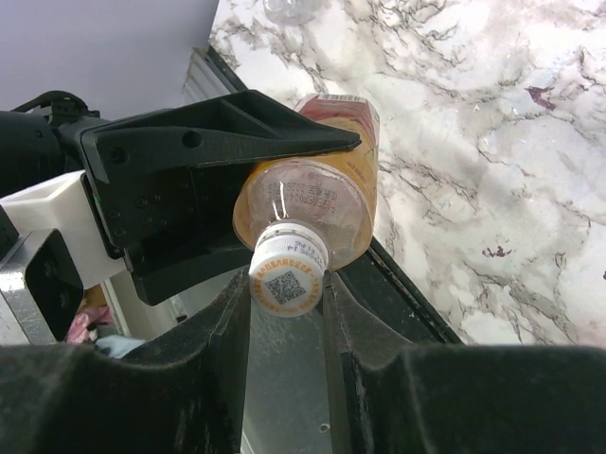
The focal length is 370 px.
If a robot planned a grasp for the printed code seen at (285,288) assuming it was the size of the white cap seen at (289,264), would it underestimate or overestimate the object's width?
overestimate
Discarding the one that sits lower in the picture, which of the printed code or the bottle seen at (304,210) is kept?
the bottle
Would the printed code take up more room on the table than the white cap seen at (289,264)?
no
